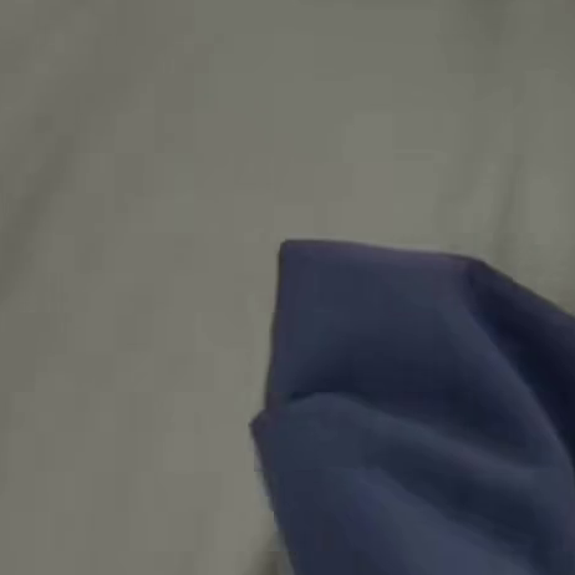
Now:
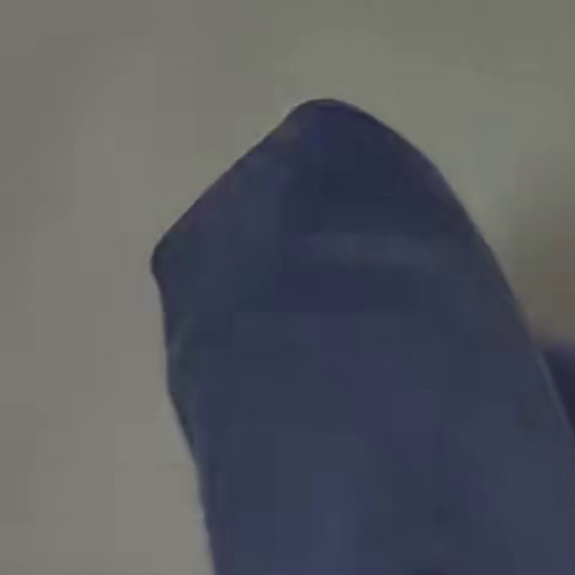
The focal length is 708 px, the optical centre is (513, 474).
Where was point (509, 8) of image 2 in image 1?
out of view
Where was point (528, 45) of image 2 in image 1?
out of view
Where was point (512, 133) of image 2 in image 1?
out of view
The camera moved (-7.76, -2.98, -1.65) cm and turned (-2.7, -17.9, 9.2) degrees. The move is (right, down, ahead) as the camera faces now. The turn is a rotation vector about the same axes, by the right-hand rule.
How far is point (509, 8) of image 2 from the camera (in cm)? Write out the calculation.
Match in image 1: out of view, so can't triangulate
Depth by eye ≈ 19.0 cm
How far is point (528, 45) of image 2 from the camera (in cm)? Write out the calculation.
Match in image 1: out of view, so can't triangulate
Depth by eye ≈ 18.7 cm
